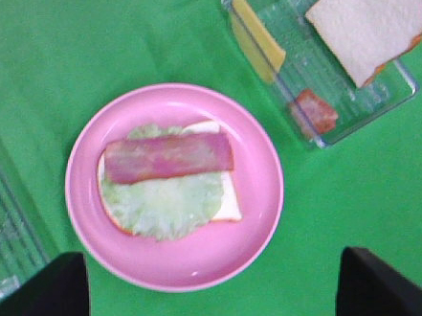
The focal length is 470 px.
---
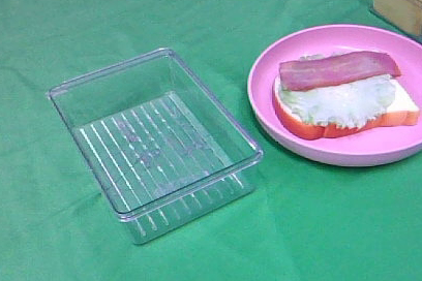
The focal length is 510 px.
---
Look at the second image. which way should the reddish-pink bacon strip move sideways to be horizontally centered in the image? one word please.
left
